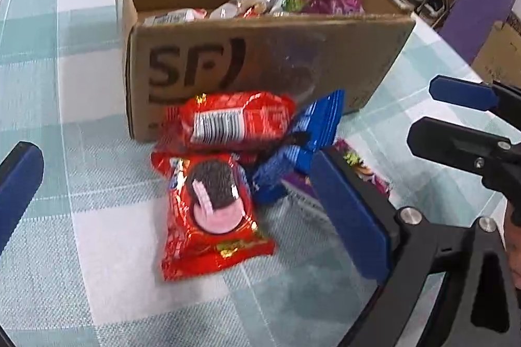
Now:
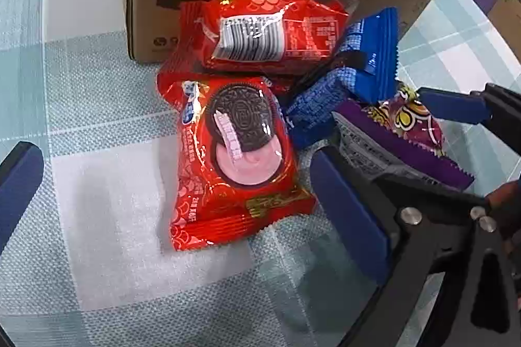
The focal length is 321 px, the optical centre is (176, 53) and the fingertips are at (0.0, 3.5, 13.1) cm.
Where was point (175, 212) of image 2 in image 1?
[165, 253]
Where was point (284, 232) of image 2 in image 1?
[251, 268]
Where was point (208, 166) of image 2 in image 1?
[188, 220]
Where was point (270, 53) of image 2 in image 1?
[233, 137]
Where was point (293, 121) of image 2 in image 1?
[258, 184]
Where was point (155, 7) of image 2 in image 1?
[148, 103]
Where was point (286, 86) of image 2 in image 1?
[253, 157]
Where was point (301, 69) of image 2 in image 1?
[262, 145]
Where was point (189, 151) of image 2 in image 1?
[174, 209]
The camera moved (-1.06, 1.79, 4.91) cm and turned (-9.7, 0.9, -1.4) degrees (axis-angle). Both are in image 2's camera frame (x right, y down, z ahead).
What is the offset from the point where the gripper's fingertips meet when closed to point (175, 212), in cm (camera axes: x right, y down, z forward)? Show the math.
Match in image 1: (165, 253)
Lens distortion: too large to triangulate
Depth ~ 12.0 cm
Right of the camera ~ 0.0 cm
Down from the camera ~ 6.5 cm
Offset = (right, down, depth) - fingertips = (0.0, 6.5, 12.0) - (0.0, 3.5, 13.1) = (0.0, 3.0, -1.1) cm
Is that point where the fingertips would close? no
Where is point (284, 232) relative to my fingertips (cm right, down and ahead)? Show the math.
Match in image 1: (251, 268)
Lens distortion: large, but it has little effect on this depth
Corrected for the turn = (251, 268) rotated by (9.7, -0.9, 1.4) degrees = (235, 198)
Disparity in x = 235 - 284 = -49 px
Pixels from centre = 235 - 176 = 59 px
Depth = (focal length * move right - pixels from centre * move ahead) / disparity = (321 * (-1.06) - 59 * 4.91) / (-49) = (-340.26 - 289.69) / (-49) = -629.95 / (-49) = 12.9 cm
Right of the camera ~ 5.1 cm
Down from the camera ~ 8.5 cm
Offset = (right, down, depth) - fingertips = (5.1, 8.5, 12.9) - (0.0, 3.5, 13.1) = (5.1, 5.0, -0.2) cm
Is that point where the fingertips would close? no
